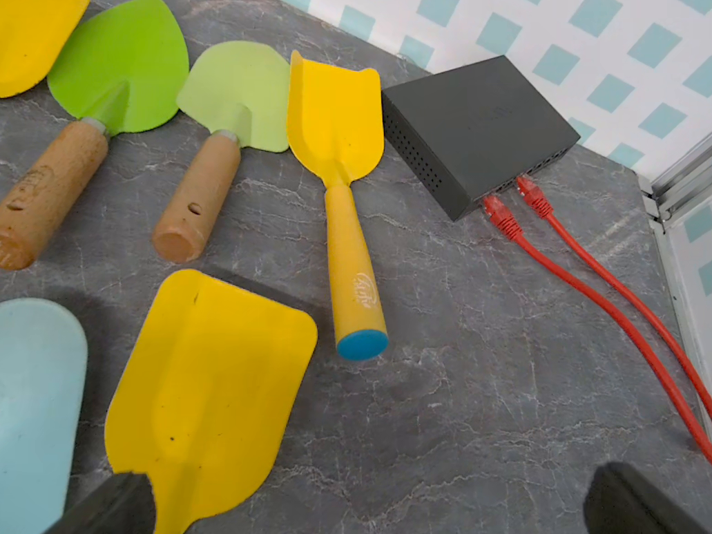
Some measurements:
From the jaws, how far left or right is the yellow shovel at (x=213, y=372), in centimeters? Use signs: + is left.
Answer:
7.2
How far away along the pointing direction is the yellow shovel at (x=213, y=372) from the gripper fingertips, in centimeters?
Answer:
10.0
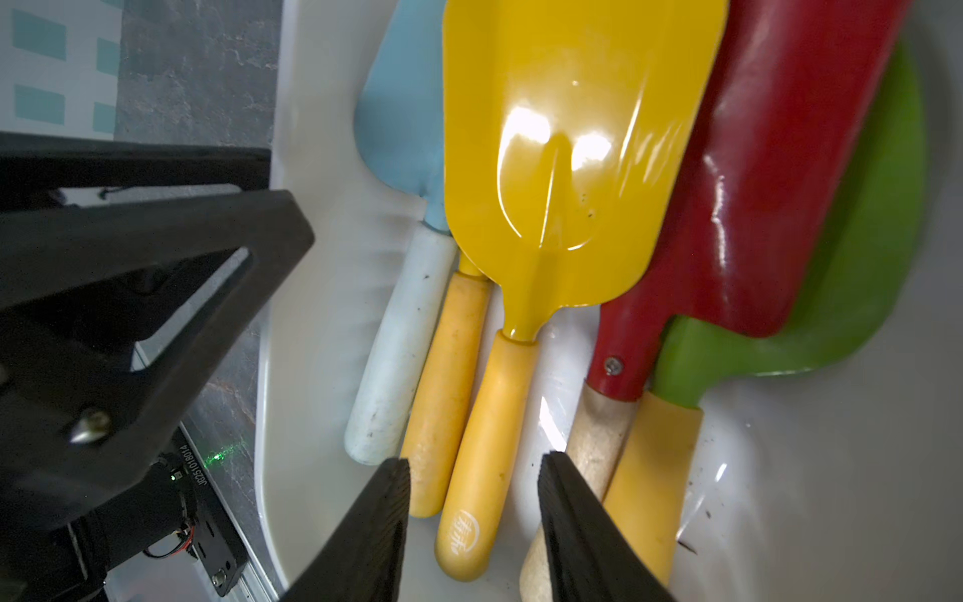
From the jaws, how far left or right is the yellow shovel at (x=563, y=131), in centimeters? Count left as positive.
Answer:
-2.3
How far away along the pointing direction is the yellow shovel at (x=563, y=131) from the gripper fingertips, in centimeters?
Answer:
3.9
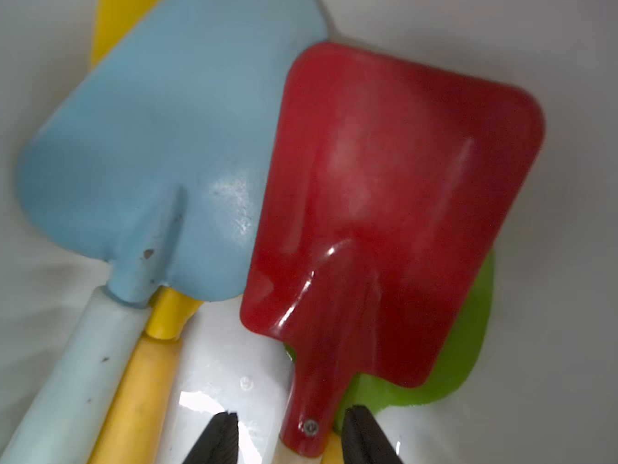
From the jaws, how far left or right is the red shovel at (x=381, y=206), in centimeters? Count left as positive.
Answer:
-2.7
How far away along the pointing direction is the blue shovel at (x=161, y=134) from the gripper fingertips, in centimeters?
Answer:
3.7
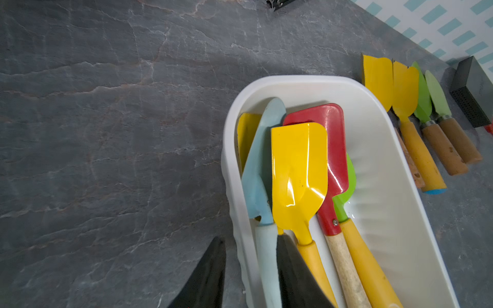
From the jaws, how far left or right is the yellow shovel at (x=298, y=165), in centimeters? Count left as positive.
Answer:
-4.2
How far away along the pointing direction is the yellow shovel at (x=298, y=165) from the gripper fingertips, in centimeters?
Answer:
5.8
